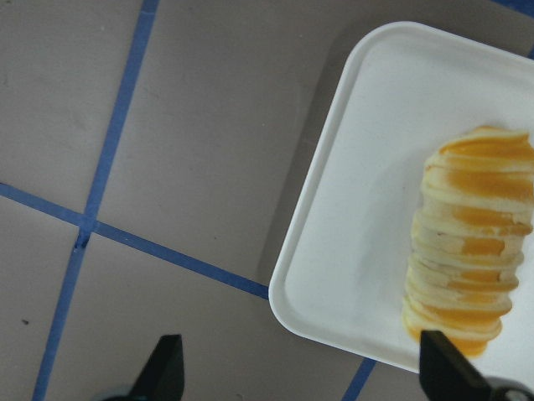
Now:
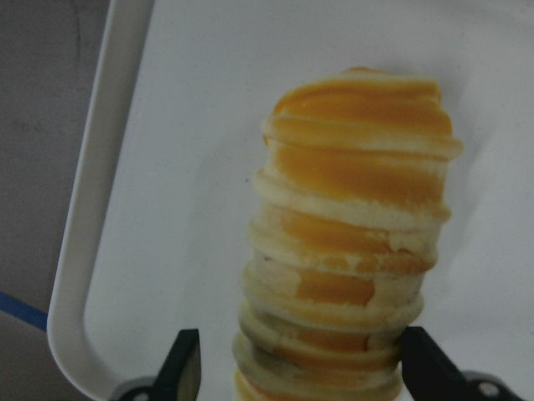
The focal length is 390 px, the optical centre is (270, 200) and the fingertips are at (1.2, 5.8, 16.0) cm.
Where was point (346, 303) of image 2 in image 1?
[489, 254]
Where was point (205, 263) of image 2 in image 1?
[374, 242]
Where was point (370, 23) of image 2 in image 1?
[483, 97]
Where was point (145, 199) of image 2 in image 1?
[336, 202]
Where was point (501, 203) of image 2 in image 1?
out of view
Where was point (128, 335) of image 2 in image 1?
[316, 292]
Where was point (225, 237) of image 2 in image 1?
[388, 224]
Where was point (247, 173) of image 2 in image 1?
[404, 183]
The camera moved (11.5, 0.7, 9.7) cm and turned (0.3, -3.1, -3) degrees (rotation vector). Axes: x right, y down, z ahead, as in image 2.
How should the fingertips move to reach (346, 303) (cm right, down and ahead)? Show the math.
In image 1: (489, 254)
Lens distortion: small
Without the rotation = (489, 254) rotated by (-0.3, 3.1, 3) degrees = (515, 270)
Shift in x = 515 − 346 = 169 px
Pixels from centre = 515 − 270 = 245 px
Depth = (focal length × move right − pixels from centre × move ahead) ÷ shift = (390 × 11.5 − 245 × 9.7) ÷ 169 = (4485 − 2376.5) ÷ 169 = 2108.5 ÷ 169 = 12.5 cm
Right of the camera = (x − centre x) × depth ÷ focal length = (346 − 270) × 12.5 ÷ 390 = 2.4 cm
Down from the camera = (y − centre y) × depth ÷ focal length = (303 − 200) × 12.5 ÷ 390 = 3.3 cm
From the fingertips = (right, down, depth) − fingertips = (2.4, 3.3, 12.5) − (1.2, 5.8, 16.0) = (1.2, -2.5, -3.5) cm
Between the fingers? no
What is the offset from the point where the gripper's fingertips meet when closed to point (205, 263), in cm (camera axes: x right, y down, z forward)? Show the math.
In image 1: (374, 242)
Lens distortion: small
Without the rotation = (374, 242) rotated by (-0.3, 3.1, 3) degrees = (395, 251)
Shift in x = 395 − 205 = 190 px
Pixels from centre = 395 − 270 = 125 px
Depth = (focal length × move right − pixels from centre × move ahead) ÷ shift = (390 × 11.5 − 125 × 9.7) ÷ 190 = (4485 − 1212.5) ÷ 190 = 3272.5 ÷ 190 = 17.2 cm
Right of the camera = (x − centre x) × depth ÷ focal length = (205 − 270) × 17.2 ÷ 390 = -2.9 cm
Down from the camera = (y − centre y) × depth ÷ focal length = (263 − 200) × 17.2 ÷ 390 = 2.8 cm
From the fingertips = (right, down, depth) − fingertips = (-2.9, 2.8, 17.2) − (1.2, 5.8, 16.0) = (-4.1, -3.0, 1.2) cm
Between the fingers? no
